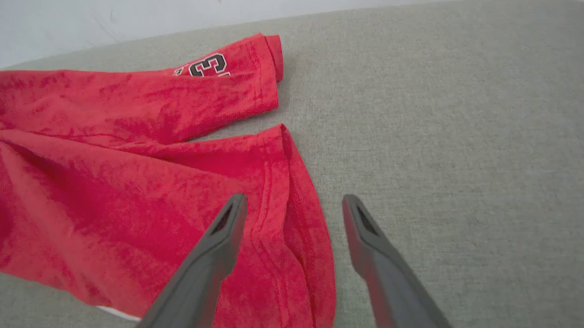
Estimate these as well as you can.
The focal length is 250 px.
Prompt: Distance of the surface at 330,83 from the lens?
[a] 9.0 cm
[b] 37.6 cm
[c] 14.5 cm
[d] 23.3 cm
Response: d

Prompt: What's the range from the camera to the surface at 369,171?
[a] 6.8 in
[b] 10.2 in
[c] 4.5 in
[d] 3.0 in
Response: a

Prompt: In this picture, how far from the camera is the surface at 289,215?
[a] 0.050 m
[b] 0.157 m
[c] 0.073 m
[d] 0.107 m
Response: b

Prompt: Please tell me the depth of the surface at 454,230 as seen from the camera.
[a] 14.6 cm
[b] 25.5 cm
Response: a

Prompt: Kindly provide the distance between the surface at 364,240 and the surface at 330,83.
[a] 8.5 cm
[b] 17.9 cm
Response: b

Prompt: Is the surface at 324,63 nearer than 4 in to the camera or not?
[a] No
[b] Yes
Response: a

